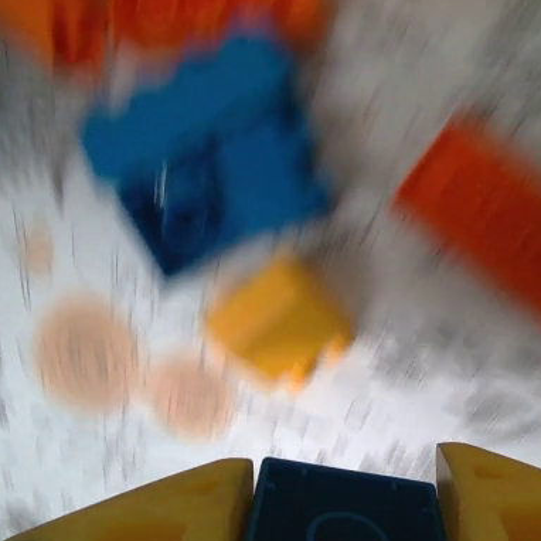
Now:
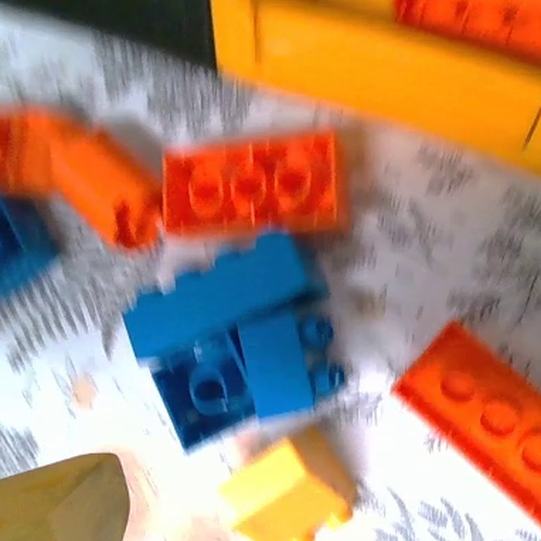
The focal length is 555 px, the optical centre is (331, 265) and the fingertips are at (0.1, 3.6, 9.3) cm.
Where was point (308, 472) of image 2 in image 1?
[302, 297]
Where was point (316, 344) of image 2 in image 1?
[302, 153]
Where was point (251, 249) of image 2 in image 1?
[218, 54]
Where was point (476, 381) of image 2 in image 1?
[484, 181]
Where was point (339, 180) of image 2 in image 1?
out of view
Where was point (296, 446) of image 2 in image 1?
[285, 274]
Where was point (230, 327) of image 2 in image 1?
[204, 137]
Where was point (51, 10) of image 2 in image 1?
out of view
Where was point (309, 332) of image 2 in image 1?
[292, 141]
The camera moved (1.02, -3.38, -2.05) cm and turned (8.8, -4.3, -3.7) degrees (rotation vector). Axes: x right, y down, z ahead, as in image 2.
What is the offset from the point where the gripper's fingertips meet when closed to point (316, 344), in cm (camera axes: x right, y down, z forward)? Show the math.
Same point in image 1: (302, 153)
Lens distortion: small
Without the rotation = (302, 153) rotated by (-8.8, 4.3, 3.7) degrees = (348, 239)
Disparity in y = 239 - 344 = -105 px
Pixels from centre = 239 - 265 = -26 px
Depth = (focal length * move down - pixels from centre * move ahead) / disparity = (555 * (-3.38) - (-26) * (-2.05)) / (-105) = (-1875.9 - 53.3) / (-105) = -1929.2 / (-105) = 18.4 cm
Right of the camera = (x - centre x) * depth / focal length = (316 - 331) * 18.4 / 555 = -0.5 cm
Down from the camera = (y - centre y) * depth / focal length = (344 - 265) * 18.4 / 555 = 2.6 cm
From the fingertips = (right, down, depth) - fingertips = (-0.5, 2.6, 18.4) - (0.1, 3.6, 9.3) = (-0.6, -1.0, 9.1) cm
Between the fingers? no
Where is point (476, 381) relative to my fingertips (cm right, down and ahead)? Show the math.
Same point in image 1: (484, 181)
Lens distortion: small
Without the rotation = (484, 181) rotated by (-8.8, 4.3, 3.7) degrees = (531, 277)
Disparity in y = 277 - 381 = -104 px
Pixels from centre = 277 - 265 = 12 px
Depth = (focal length * move down - pixels from centre * move ahead) / disparity = (555 * (-3.38) - 12 * (-2.05)) / (-104) = (-1875.9 - (-24.6)) / (-104) = -1851.3 / (-104) = 17.8 cm
Right of the camera = (x - centre x) * depth / focal length = (476 - 331) * 17.8 / 555 = 4.7 cm
Down from the camera = (y - centre y) * depth / focal length = (381 - 265) * 17.8 / 555 = 3.7 cm
From the fingertips = (right, down, depth) - fingertips = (4.7, 3.7, 17.8) - (0.1, 3.6, 9.3) = (4.6, 0.1, 8.5) cm
Between the fingers? no
